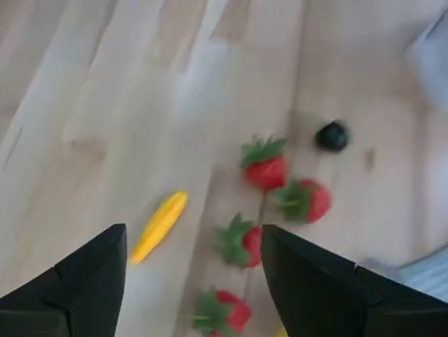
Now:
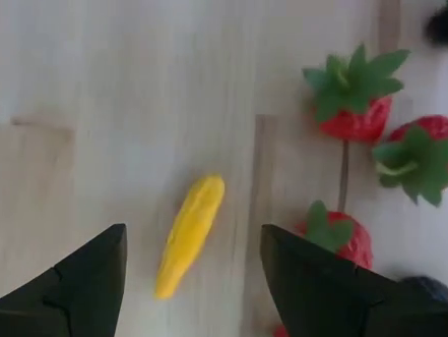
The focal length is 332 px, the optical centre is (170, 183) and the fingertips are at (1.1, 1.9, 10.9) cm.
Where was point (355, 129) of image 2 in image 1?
[263, 177]
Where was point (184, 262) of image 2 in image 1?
[153, 242]
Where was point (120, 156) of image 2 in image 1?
[129, 175]
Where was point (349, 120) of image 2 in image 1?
[260, 170]
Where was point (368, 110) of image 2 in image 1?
[269, 165]
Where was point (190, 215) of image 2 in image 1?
[164, 211]
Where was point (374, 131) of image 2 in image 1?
[274, 180]
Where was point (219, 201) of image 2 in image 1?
[183, 206]
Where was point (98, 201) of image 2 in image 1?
[109, 199]
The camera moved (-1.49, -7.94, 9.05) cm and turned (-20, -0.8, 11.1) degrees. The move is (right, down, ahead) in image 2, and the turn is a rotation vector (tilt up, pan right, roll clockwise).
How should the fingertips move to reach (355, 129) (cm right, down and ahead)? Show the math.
Same point in image 1: (263, 177)
Lens distortion: small
Without the rotation = (263, 177) rotated by (20, 0.8, -11.1) degrees = (261, 35)
Shift in x = 261 − 355 = -94 px
Pixels from centre = 261 − 170 = 91 px
Depth = (focal length × move right − pixels from centre × move ahead) ÷ shift = (332 × (-1.49) − 91 × 9.05) ÷ (-94) = (-494.68 − 823.55) ÷ (-94) = -1318.23 ÷ (-94) = 14.0 cm
Right of the camera = (x − centre x) × depth ÷ focal length = (355 − 170) × 14.0 ÷ 332 = 7.8 cm
Down from the camera = (y − centre y) × depth ÷ focal length = (129 − 183) × 14.0 ÷ 332 = -2.3 cm
Offset = (right, down, depth) − fingertips = (7.8, -2.3, 14.0) − (1.1, 1.9, 10.9) = (6.7, -4.2, 3.1) cm
Between the fingers? no
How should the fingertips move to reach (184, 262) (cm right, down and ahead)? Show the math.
Same point in image 1: (153, 242)
Lens distortion: small
Without the rotation = (153, 242) rotated by (20, 0.8, -11.1) degrees = (158, 127)
Shift in y = 127 − 262 = -135 px
Pixels from centre = 127 − 183 = -56 px
Depth = (focal length × move down − pixels from centre × move ahead) ÷ shift = (332 × (-7.94) − (-56) × 9.05) ÷ (-135) = (-2636.08 − (-506.8)) ÷ (-135) = -2129.28 ÷ (-135) = 15.8 cm
Right of the camera = (x − centre x) × depth ÷ focal length = (184 − 170) × 15.8 ÷ 332 = 0.7 cm
Down from the camera = (y − centre y) × depth ÷ focal length = (262 − 183) × 15.8 ÷ 332 = 3.8 cm
Offset = (right, down, depth) − fingertips = (0.7, 3.8, 15.8) − (1.1, 1.9, 10.9) = (-0.4, 1.9, 4.9) cm
Between the fingers? no
